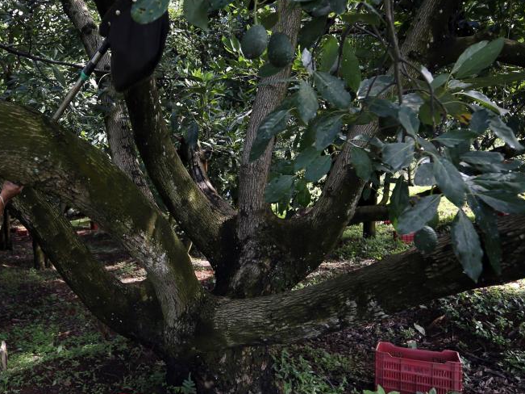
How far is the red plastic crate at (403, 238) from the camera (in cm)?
778.9
